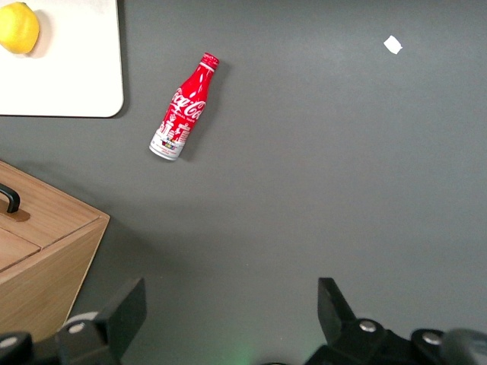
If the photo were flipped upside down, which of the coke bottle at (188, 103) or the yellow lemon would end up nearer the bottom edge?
the yellow lemon
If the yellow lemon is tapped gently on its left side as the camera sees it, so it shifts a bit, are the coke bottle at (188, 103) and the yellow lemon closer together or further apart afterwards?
closer together
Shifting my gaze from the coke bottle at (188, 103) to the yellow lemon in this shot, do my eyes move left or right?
left
